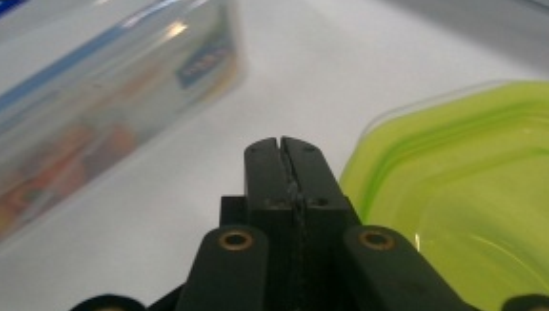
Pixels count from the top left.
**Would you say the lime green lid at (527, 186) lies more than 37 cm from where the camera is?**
No.

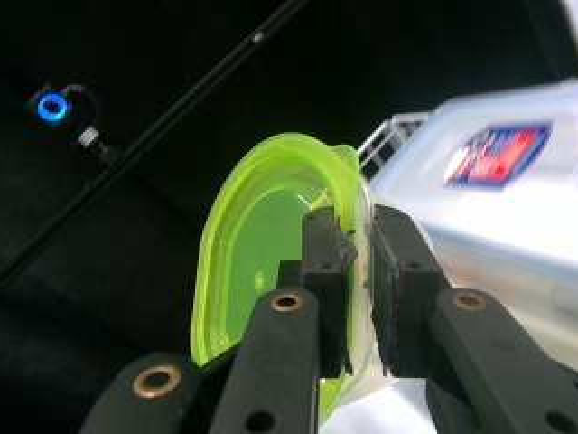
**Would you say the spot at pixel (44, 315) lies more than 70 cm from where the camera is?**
Yes.

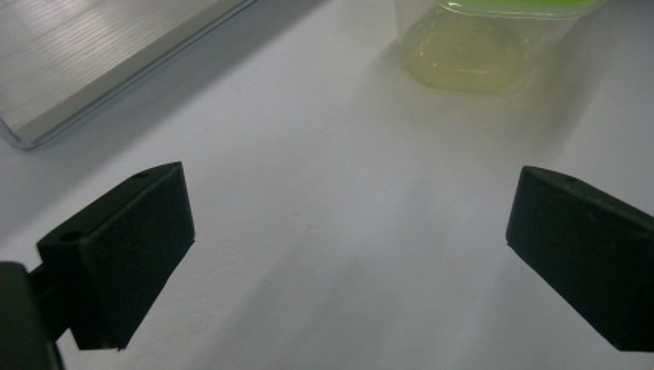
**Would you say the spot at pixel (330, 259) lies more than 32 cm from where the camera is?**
No.

